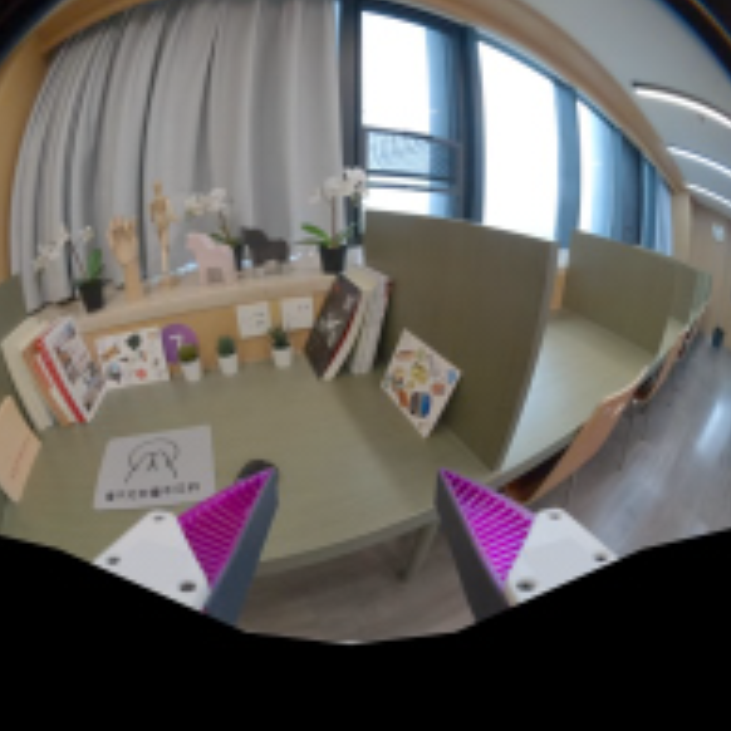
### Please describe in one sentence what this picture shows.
A two-jawed gripper is positioned before a partitioned desk holding books, cards and small potted plants, with a decorated ledge, grey curtains and tall windows behind it.

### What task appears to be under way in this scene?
Possibly handling items on a desk

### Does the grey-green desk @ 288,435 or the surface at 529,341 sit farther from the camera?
the grey-green desk @ 288,435

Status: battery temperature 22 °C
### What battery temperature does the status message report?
The reported battery temperature is 22 °C.

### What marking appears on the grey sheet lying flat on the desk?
A black line drawing with text beneath

